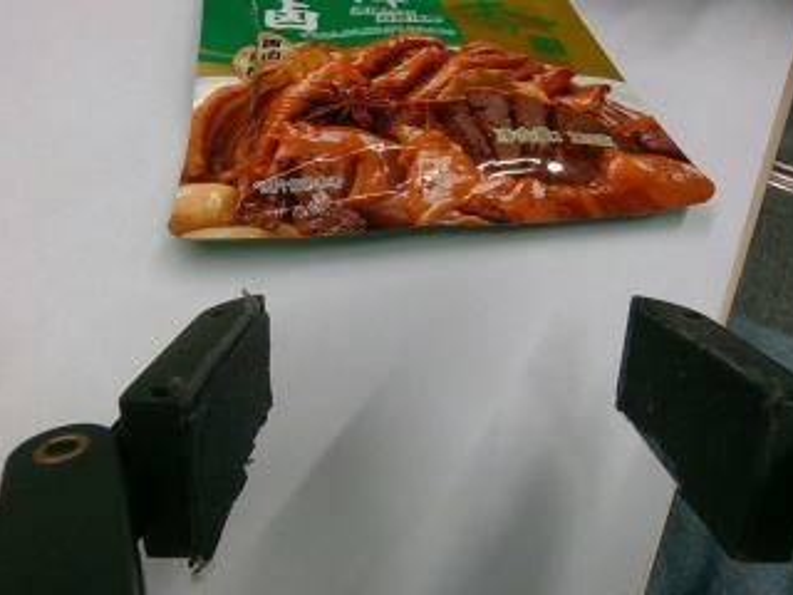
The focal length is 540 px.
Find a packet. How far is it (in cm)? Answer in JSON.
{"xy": [397, 115], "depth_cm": 17.8}
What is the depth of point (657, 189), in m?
0.167
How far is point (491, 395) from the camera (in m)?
0.136
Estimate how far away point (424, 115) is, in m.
0.178
